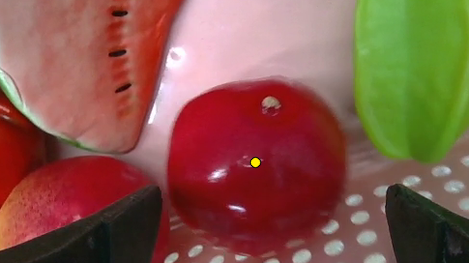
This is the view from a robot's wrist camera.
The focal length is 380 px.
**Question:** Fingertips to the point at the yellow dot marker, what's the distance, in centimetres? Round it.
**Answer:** 2

